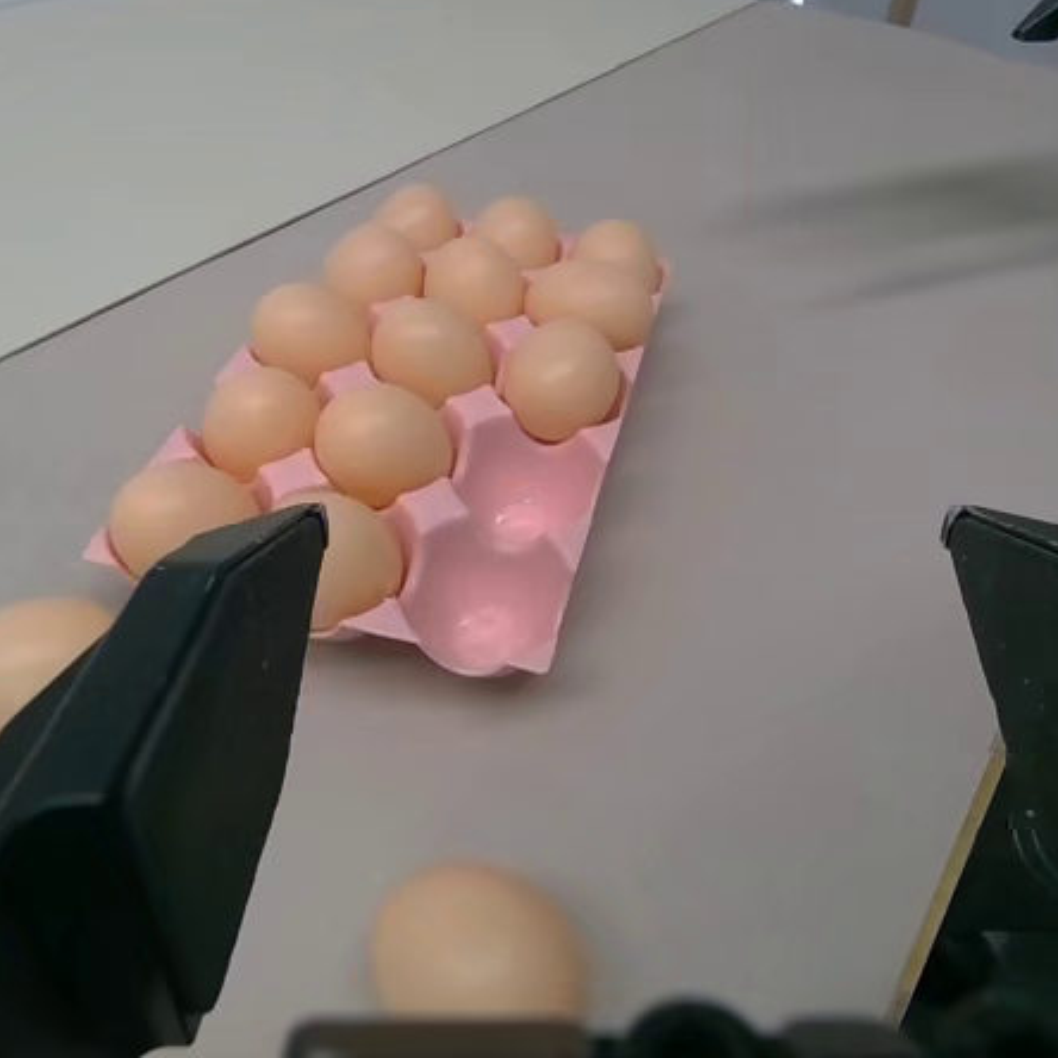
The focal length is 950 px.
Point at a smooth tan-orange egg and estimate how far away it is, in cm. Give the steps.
Pixel: (170, 503)
Edges: (110, 539), (228, 477)
Span in the image = sqrt((228 - 110)^2 + (539 - 477)^2) = 133 px
Real span: about 3.4 cm
Depth = focal length * real span / span in the image = 950 * 3.4 / 133 = 24.3 cm
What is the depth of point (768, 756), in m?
0.246
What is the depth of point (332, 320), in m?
0.318
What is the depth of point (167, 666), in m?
0.067
